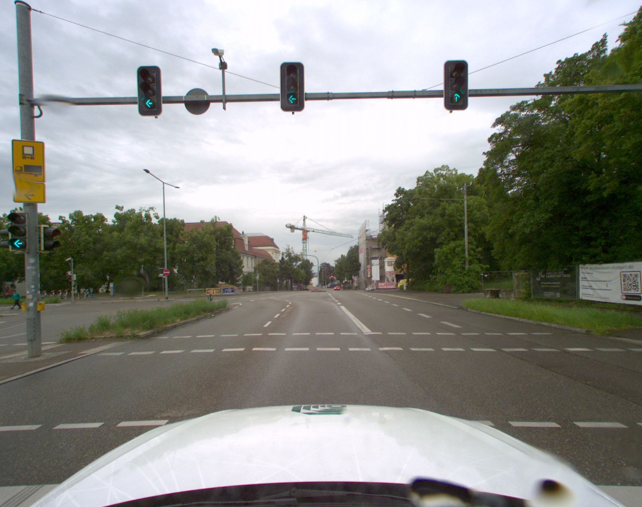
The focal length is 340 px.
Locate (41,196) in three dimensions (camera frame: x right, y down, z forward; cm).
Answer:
(-630, -126, 755)

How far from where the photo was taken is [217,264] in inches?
2296

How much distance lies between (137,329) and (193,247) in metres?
41.7

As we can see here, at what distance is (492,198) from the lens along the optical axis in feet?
59.1

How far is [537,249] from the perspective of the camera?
65.2 feet

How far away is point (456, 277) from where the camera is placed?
3343 centimetres

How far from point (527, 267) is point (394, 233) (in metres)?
26.0

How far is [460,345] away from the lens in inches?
304

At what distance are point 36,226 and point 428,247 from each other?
66.4 m

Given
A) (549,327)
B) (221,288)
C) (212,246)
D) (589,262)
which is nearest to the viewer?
(549,327)

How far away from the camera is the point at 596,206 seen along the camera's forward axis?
603 inches

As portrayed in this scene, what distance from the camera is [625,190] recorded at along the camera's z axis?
13.5 metres

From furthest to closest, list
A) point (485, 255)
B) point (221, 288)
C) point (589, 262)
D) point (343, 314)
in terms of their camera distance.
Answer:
point (221, 288) → point (485, 255) → point (589, 262) → point (343, 314)

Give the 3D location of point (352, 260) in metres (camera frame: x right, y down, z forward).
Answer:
(6.97, 1.69, 76.01)

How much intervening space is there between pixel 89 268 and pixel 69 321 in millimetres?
39131

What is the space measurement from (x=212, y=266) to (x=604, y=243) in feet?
157

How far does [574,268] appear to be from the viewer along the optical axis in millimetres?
17319

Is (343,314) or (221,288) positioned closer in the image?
(343,314)

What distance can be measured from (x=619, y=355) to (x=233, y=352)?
7922mm

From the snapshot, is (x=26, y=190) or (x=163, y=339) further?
(x=163, y=339)

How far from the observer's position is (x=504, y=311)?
1409cm

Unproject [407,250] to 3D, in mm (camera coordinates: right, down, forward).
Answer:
(9943, -301, 38854)

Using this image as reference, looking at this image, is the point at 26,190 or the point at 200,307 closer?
the point at 26,190
